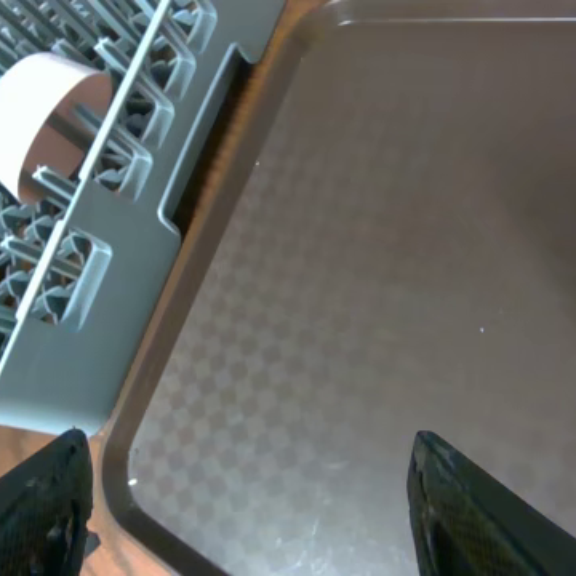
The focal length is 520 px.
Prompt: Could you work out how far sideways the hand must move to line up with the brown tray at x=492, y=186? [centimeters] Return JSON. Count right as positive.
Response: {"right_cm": 14.1}

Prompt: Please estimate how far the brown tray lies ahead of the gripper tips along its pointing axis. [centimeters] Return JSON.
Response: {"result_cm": 22.3}

